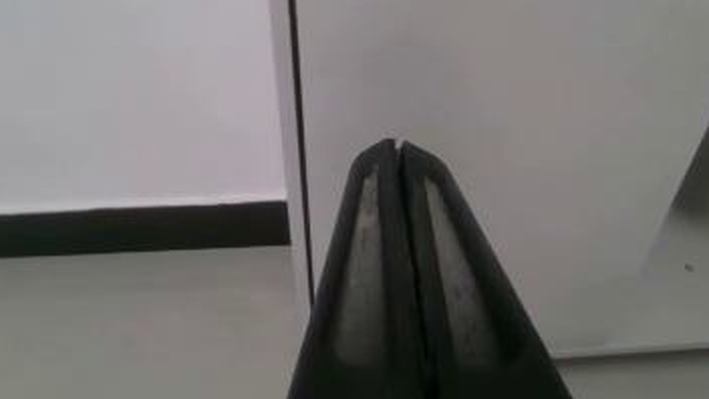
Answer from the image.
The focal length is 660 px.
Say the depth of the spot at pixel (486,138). 43.4 cm.
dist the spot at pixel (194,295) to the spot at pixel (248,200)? 14.3 cm.
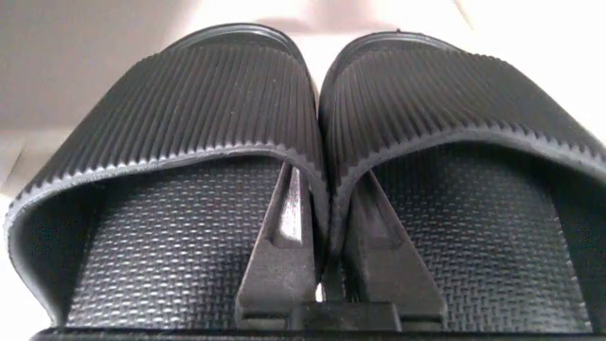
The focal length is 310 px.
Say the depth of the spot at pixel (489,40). 23.5 cm.
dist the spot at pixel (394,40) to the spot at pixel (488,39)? 11.4 cm.
